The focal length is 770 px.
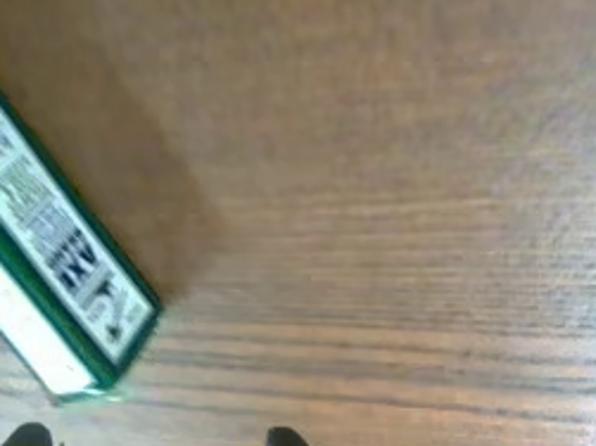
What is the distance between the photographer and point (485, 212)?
19.5 cm

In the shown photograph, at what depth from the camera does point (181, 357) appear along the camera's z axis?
9.38 inches

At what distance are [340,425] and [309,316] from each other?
0.041 meters

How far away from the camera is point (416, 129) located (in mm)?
186

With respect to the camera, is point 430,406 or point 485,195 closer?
point 485,195

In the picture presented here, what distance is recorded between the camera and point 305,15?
17.5 centimetres

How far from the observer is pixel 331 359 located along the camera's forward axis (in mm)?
228

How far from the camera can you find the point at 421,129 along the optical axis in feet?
0.610

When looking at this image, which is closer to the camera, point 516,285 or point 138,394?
point 516,285

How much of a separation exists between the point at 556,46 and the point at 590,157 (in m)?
0.027

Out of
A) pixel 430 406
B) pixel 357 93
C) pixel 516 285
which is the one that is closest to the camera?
pixel 357 93

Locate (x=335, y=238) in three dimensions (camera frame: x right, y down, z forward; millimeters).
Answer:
(9, 4, 206)

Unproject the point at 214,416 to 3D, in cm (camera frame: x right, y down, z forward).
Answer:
(-2.7, 6.2, 24.9)

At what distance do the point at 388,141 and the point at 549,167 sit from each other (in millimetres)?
36

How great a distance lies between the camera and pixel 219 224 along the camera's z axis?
21.0 centimetres

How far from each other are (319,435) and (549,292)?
0.083 metres

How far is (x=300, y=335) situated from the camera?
22.5 cm

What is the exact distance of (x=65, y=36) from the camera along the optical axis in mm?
187

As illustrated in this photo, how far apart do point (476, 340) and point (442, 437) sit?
0.122 feet

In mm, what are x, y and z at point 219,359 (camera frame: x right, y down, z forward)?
(-24, 41, 236)

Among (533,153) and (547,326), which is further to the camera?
(547,326)

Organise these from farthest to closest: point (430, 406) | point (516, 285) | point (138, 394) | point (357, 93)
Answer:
1. point (138, 394)
2. point (430, 406)
3. point (516, 285)
4. point (357, 93)

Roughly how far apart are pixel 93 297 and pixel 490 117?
11.1 centimetres
